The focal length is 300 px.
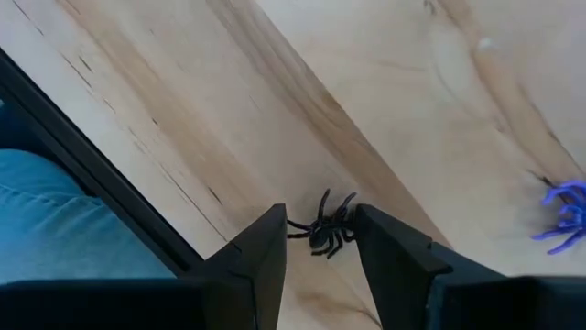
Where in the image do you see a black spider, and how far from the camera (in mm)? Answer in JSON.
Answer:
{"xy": [322, 230], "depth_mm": 116}

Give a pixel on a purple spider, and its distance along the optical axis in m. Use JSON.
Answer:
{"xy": [567, 217], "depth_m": 0.093}

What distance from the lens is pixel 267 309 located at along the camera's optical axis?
0.071m

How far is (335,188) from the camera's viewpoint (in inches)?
4.28

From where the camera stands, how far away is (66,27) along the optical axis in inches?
4.35

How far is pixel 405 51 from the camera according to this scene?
0.087 m

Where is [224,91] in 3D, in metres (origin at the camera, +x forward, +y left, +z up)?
(0.105, 0.026, 0.026)

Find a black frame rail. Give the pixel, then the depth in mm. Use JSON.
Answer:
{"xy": [109, 179], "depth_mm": 133}

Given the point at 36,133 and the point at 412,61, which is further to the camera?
the point at 36,133

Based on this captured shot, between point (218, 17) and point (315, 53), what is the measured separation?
0.034 meters

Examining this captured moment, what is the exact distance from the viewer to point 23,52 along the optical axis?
0.120 metres

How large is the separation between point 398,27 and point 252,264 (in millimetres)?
75

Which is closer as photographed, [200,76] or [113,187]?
[200,76]

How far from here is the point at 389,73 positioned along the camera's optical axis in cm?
9.0

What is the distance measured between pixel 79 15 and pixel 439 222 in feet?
0.491

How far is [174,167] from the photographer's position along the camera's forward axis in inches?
4.84

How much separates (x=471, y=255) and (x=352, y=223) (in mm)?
43

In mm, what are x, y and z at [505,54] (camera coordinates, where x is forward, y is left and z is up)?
(81, -57, 30)

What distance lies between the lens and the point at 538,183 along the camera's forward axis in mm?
91

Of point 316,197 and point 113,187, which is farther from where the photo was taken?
point 113,187
